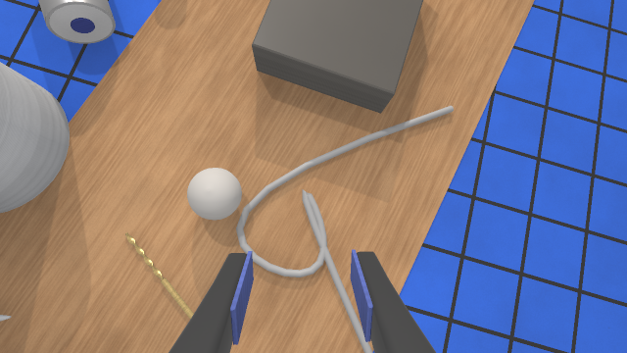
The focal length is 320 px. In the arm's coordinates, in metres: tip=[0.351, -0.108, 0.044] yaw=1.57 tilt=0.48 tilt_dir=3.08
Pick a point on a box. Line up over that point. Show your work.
Box: pixel (338, 46)
Going straight down, the gripper lands at: (298, 253)
Offset right in the picture ≈ 0.021 m
Offset up in the picture ≈ 0.111 m
Picture right, in the arm's axes = (cos(yaw), sin(yaw)) = (cos(1.57), sin(1.57)) = (0.001, 1.000)
Picture up, in the arm's axes = (-sin(yaw), cos(yaw)) = (-1.000, 0.001)
Move = offset right * picture right + offset up * picture up = 0.021 * (0.001, 1.000) + 0.111 * (-1.000, 0.001) = (-0.111, 0.021) m
Target = tip + move = (0.351, -0.108) + (-0.111, 0.021) = (0.240, -0.087) m
Distance to move = sqrt((-0.111)^2 + 0.021^2) = 0.113 m
Lined up before the move (within 0.02 m)? 0.113 >= 0.02, so no
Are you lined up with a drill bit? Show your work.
Drill bit: pixel (163, 279)
Going straight down, the gripper lands at: (298, 253)
Offset right in the picture ≈ -0.072 m
Offset up in the picture ≈ -0.012 m
Picture right, in the arm's axes = (cos(yaw), sin(yaw)) = (cos(1.57), sin(1.57)) = (0.001, 1.000)
Picture up, in the arm's axes = (-sin(yaw), cos(yaw)) = (-1.000, 0.001)
Move = offset right * picture right + offset up * picture up = -0.072 * (0.001, 1.000) + (-0.012) * (-1.000, 0.001) = (0.012, -0.072) m
Target = tip + move = (0.351, -0.108) + (0.012, -0.072) = (0.363, -0.180) m
Distance to move = sqrt(0.012^2 + (-0.072)^2) = 0.073 m
Lined up (within 0.02 m)? 0.073 >= 0.02, so no
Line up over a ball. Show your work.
Ball: pixel (214, 193)
Going straight down, the gripper lands at: (298, 253)
Offset right in the picture ≈ -0.042 m
Offset up in the picture ≈ 0.031 m
Picture right, in the arm's axes = (cos(yaw), sin(yaw)) = (cos(1.57), sin(1.57)) = (0.001, 1.000)
Picture up, in the arm's axes = (-sin(yaw), cos(yaw)) = (-1.000, 0.001)
Move = offset right * picture right + offset up * picture up = -0.042 * (0.001, 1.000) + 0.031 * (-1.000, 0.001) = (-0.031, -0.042) m
Target = tip + move = (0.351, -0.108) + (-0.031, -0.042) = (0.320, -0.150) m
Distance to move = sqrt((-0.031)^2 + (-0.042)^2) = 0.052 m
Lined up before the move (within 0.02 m)? 0.052 >= 0.02, so no
